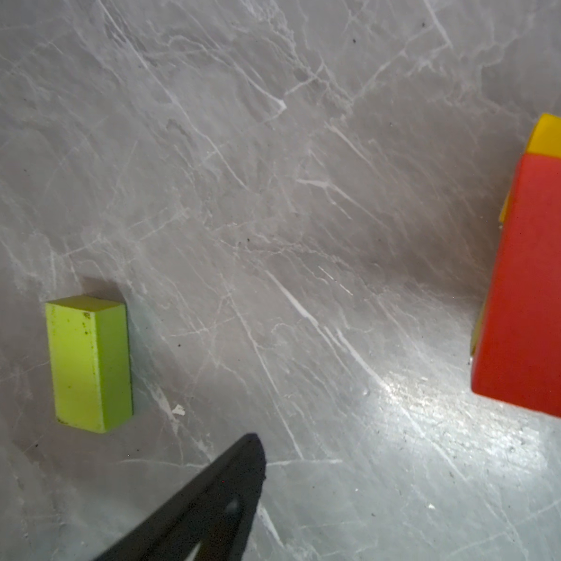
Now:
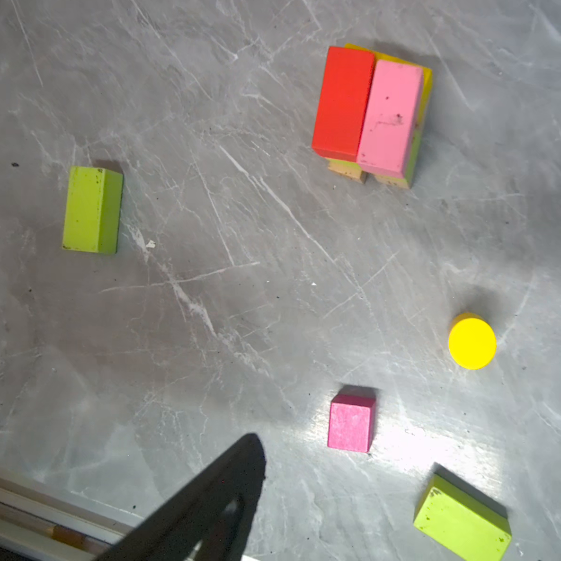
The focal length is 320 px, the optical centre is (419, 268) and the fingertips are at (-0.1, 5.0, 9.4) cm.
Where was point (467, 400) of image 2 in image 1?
out of view
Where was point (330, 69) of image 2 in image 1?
[522, 212]
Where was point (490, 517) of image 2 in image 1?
out of view
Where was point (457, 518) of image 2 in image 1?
out of view
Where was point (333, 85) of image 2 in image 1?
[531, 256]
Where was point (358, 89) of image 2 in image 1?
out of view
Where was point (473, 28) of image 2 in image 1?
out of view
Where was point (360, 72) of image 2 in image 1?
out of view
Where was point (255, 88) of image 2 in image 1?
[321, 169]
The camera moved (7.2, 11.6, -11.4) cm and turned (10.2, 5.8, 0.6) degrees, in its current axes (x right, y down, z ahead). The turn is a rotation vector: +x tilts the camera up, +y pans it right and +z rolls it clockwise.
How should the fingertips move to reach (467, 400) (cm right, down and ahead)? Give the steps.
Match in image 1: out of view, so can't triangulate
Estimated depth ≈ 23.0 cm
Right of the camera ≈ 3.5 cm
Down from the camera ≈ 8.9 cm
From the fingertips = (right, down, depth) - fingertips = (3.5, 8.9, 23.0) - (-0.1, 5.0, 9.4) = (3.6, 3.9, 13.6) cm
If I closed now, would that point be between the fingertips? no
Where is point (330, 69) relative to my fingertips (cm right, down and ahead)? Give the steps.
Match in image 1: (522, 212)
Lens distortion: small
Without the rotation = (522, 212) rotated by (-10.2, -5.8, -0.6) degrees = (486, 269)
Parallax in y = 269 - 69 = 200 px
Pixels from centre = 269 - 268 = 1 px
Depth = (focal length * move down - pixels from centre * move ahead) / parallax = (320 * 11.6 - 1 * (-11.4)) / 200 = (3712 - (-11.4)) / 200 = 3723.4 / 200 = 18.6 cm
Right of the camera ≈ -5.2 cm
Down from the camera ≈ -10.8 cm
From the fingertips = (right, down, depth) - fingertips = (-5.2, -10.8, 18.6) - (-0.1, 5.0, 9.4) = (-5.1, -15.8, 9.2) cm
If I closed now, would that point be between the fingertips? no
